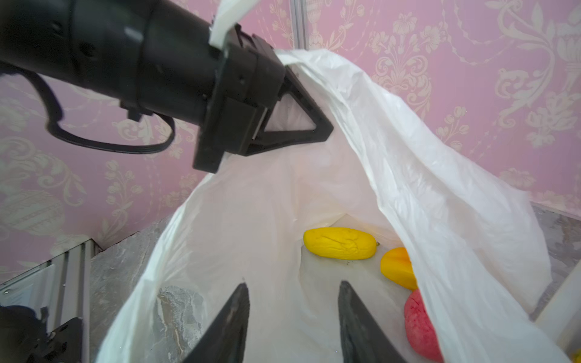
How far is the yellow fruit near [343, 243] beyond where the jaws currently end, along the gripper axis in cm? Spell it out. twenty centimetres
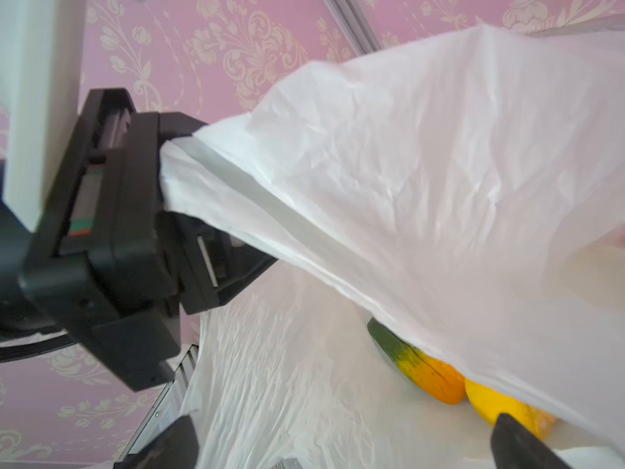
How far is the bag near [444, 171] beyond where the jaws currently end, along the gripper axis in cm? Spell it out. five centimetres
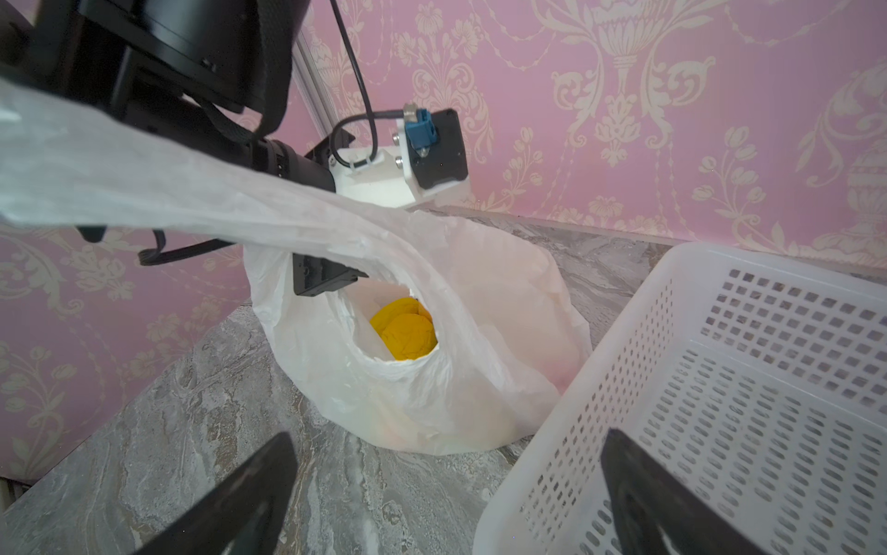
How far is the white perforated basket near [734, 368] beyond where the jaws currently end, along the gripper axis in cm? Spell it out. eighteen centimetres
